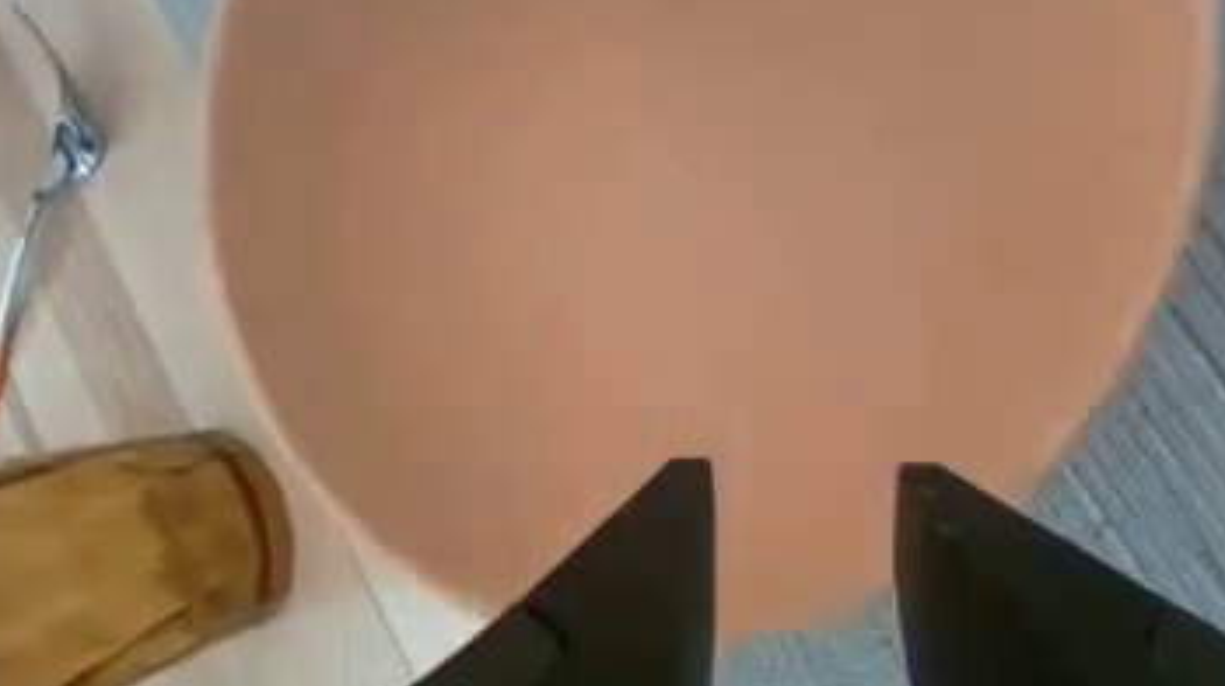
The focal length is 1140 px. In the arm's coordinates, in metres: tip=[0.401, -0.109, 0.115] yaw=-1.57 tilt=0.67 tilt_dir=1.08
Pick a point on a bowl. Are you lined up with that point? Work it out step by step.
Bowl: at (715, 134)
Going straight down, the gripper lands at: (1123, 385)
Gap right in the picture ≈ -0.073 m
Gap up in the picture ≈ 0.046 m
Picture right, in the arm's axes = (cos(yaw), sin(yaw)) = (cos(-1.57), sin(-1.57)) = (0.001, -1.000)
Picture up, in the arm's axes = (-sin(yaw), cos(yaw)) = (1.000, 0.001)
Move = gap right × picture right + gap up × picture up = -0.073 × (0.001, -1.000) + 0.046 × (1.000, 0.001) = (0.046, 0.073) m
Target = tip + move = (0.401, -0.109) + (0.046, 0.073) = (0.447, -0.036) m
Length of the move = √(0.046² + 0.073²) = 0.086 m
Lined up (within 0.02 m)? 0.086 ≥ 0.02, so no
